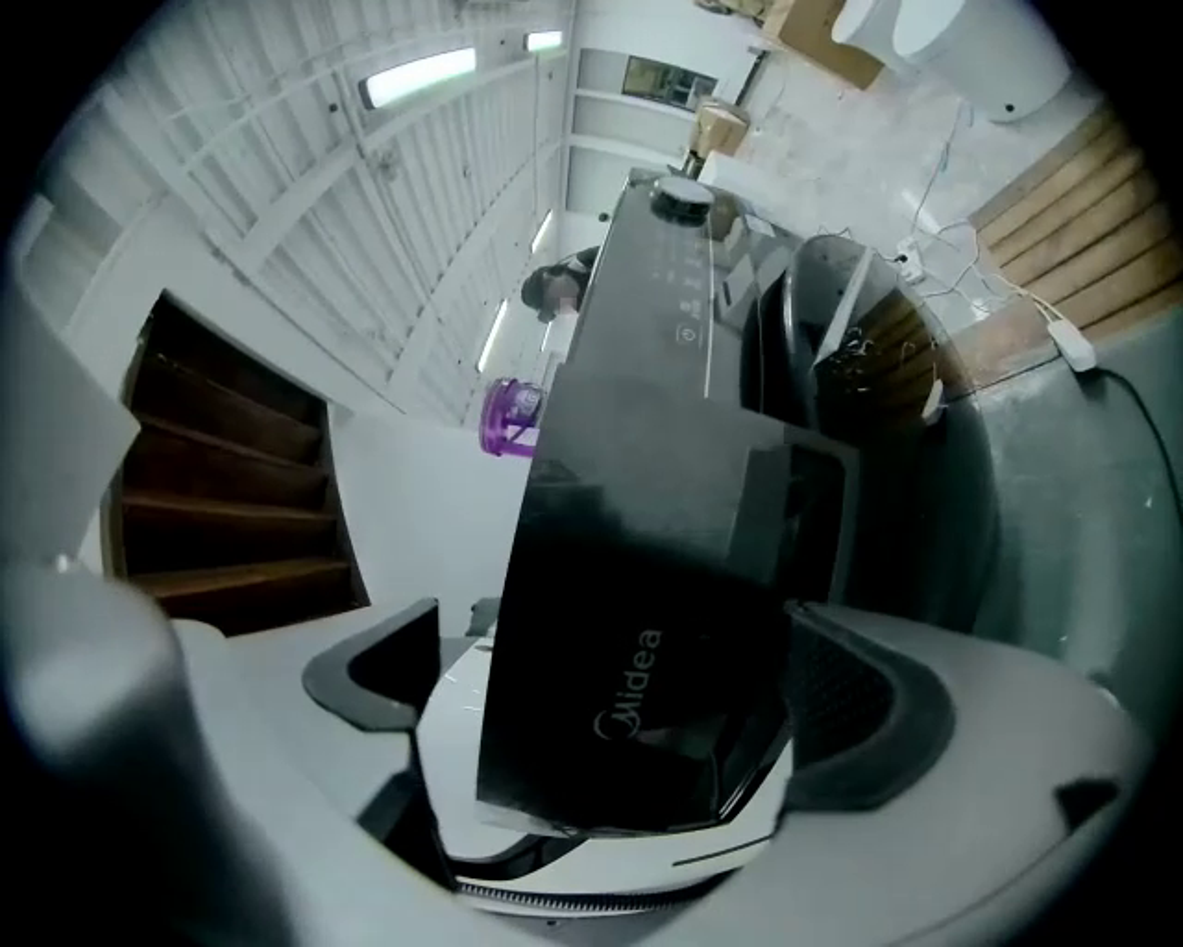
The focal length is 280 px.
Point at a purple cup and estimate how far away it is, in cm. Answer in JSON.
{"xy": [511, 417], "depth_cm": 49.5}
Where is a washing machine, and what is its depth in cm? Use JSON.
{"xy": [647, 352], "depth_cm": 17.5}
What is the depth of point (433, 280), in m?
2.26
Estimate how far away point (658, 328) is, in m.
0.18
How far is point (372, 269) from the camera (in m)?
1.46
